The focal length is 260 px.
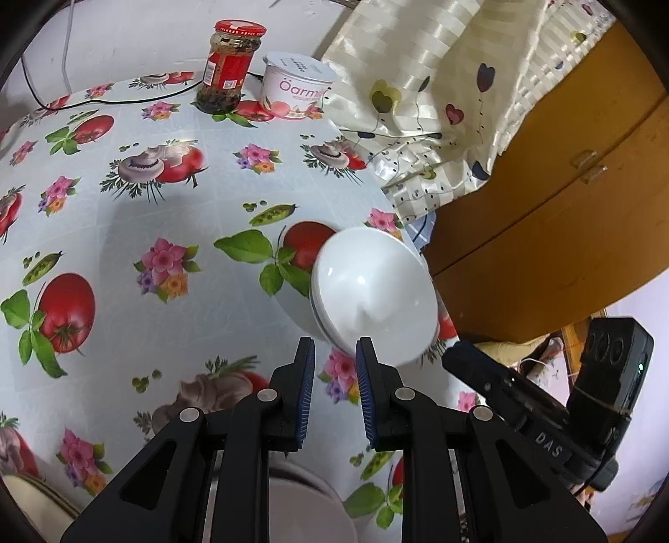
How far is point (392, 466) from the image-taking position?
190 millimetres

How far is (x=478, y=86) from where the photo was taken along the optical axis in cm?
33.0

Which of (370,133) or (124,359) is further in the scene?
(370,133)

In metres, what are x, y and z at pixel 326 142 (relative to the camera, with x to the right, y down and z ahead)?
(-0.009, -0.205, 0.344)

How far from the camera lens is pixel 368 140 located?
18.29 inches

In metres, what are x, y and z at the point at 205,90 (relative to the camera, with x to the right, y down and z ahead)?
(-0.165, -0.248, 0.235)

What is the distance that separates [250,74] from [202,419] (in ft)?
1.768

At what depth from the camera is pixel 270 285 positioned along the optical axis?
0.214 meters

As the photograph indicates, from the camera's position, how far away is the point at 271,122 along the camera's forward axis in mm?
314

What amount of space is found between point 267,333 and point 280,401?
0.125 m

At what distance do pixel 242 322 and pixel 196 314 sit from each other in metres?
0.037

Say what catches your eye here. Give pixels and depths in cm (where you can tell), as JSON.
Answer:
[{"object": "white bowl", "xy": [372, 293], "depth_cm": 23.4}, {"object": "white plate", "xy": [310, 501]}, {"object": "yogurt tub", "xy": [297, 90], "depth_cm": 28.3}, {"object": "cream plate", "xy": [25, 497]}, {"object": "red-lidded jar", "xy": [228, 67]}, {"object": "black cable", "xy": [125, 102]}]

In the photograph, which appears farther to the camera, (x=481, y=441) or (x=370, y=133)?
(x=370, y=133)

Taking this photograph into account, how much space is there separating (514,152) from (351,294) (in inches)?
32.54

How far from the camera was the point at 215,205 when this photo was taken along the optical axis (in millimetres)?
221

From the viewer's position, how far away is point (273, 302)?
0.210m

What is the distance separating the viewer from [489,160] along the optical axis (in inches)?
15.53

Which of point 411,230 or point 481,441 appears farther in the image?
point 411,230
